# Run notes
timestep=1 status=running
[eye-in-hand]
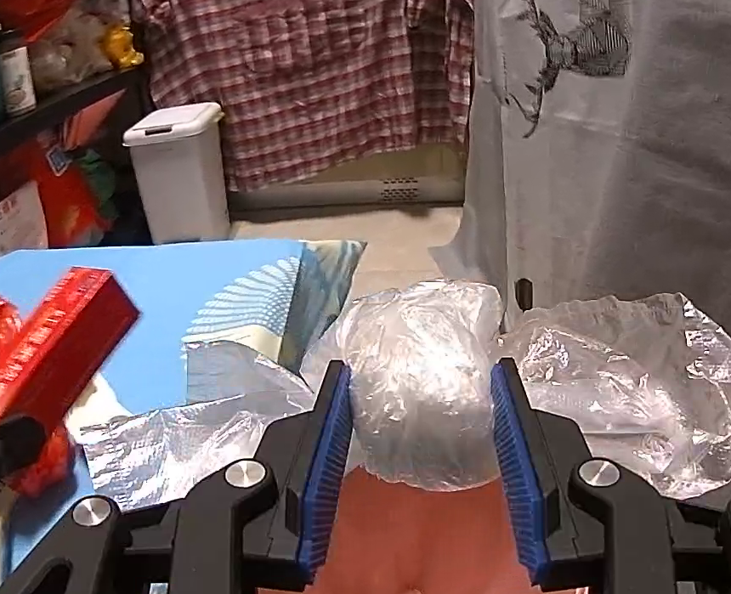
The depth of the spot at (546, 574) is 6.4 centimetres.
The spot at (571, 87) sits 40.7 centimetres from the camera.
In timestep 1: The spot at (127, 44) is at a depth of 109.0 centimetres.
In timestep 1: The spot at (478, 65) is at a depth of 98.8 centimetres.
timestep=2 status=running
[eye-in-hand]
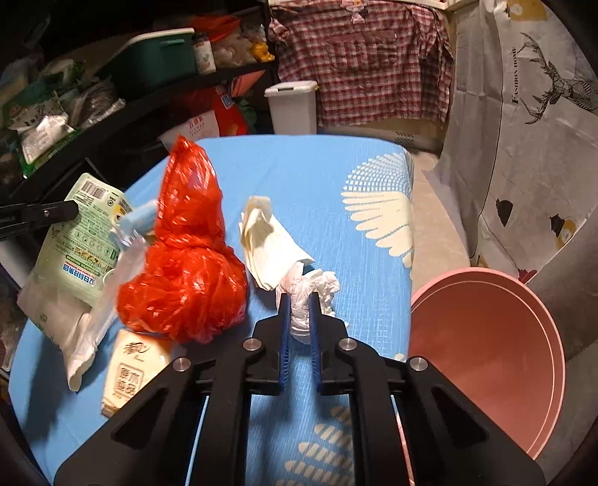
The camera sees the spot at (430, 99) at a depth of 75.0 centimetres.
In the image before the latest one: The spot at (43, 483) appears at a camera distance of 28.5 centimetres.
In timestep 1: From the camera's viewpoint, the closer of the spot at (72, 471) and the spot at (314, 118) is the spot at (72, 471).
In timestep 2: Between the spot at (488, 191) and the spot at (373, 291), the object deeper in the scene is the spot at (488, 191).
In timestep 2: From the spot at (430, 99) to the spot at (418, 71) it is 13.9 centimetres.
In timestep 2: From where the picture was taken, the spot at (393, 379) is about 6.3 centimetres away.
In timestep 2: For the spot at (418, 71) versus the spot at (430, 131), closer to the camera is the spot at (418, 71).
